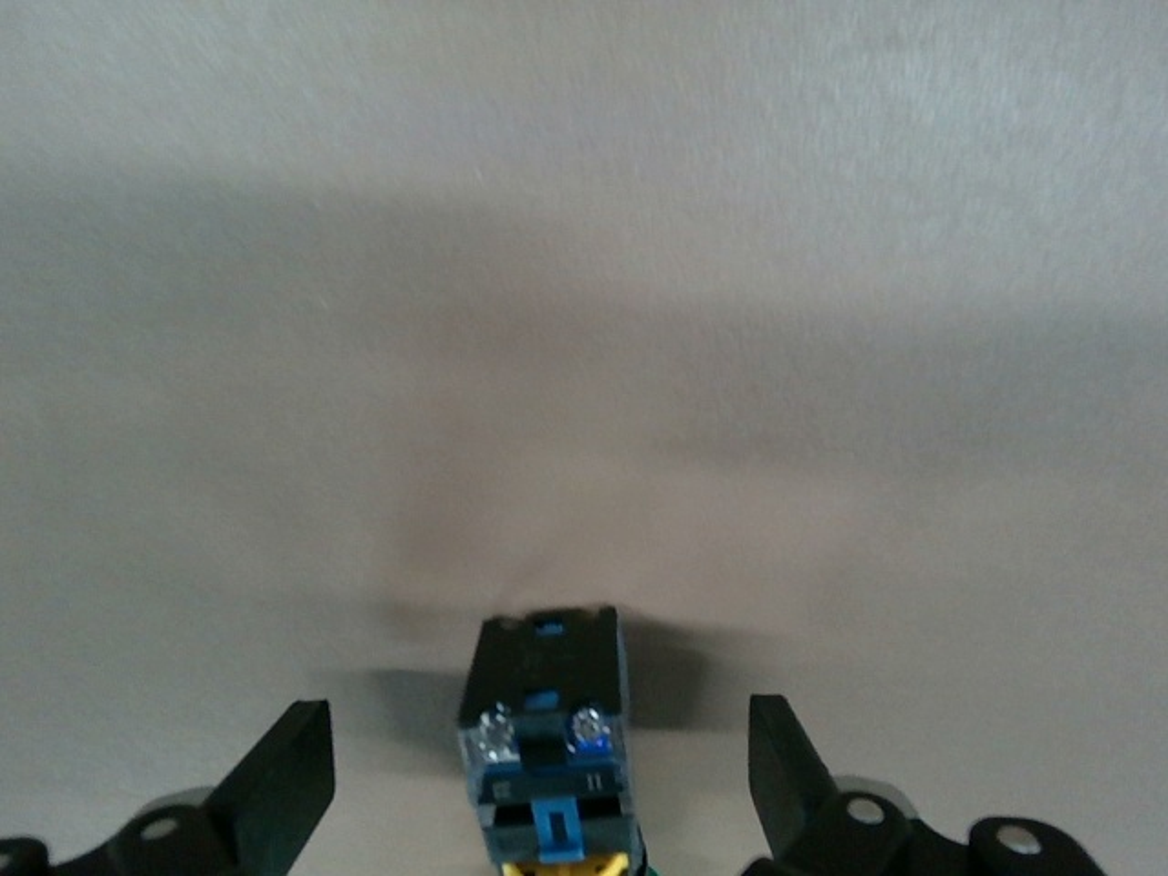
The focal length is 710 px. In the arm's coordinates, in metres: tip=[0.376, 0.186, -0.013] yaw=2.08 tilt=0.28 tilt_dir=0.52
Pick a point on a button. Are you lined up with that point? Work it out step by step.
Button: pixel (548, 740)
Where the gripper would land: (545, 713)
Gap right in the image ~ 0.003 m
Gap up in the image ~ 0.026 m, ignoring height (the point only appears below the landing spot because of the viewpoint)
Image right, in the arm's axes = (cos(yaw), sin(yaw)) = (cos(2.08), sin(2.08)) = (-0.487, 0.873)
Image up, in the arm's axes = (-sin(yaw), cos(yaw)) = (-0.873, -0.487)
Move = gap right * image right + gap up * image up = 0.003 * (-0.487, 0.873) + 0.026 * (-0.873, -0.487) = (-0.024, -0.010) m
Goal = tip + move = (0.376, 0.186) + (-0.024, -0.010) = (0.352, 0.176) m
Length of the move = sqrt((-0.024)**2 + (-0.010)**2) = 0.026 m
Lined up (within 0.02 m)? 0.026 >= 0.02, so no
